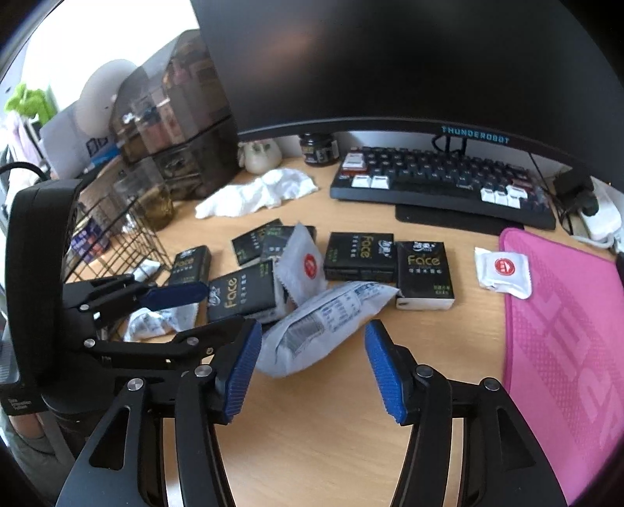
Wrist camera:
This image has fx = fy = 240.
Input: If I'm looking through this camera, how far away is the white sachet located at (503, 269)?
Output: 163 mm.
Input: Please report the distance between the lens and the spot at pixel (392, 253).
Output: 201 mm.
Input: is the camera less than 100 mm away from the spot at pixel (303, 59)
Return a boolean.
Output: False
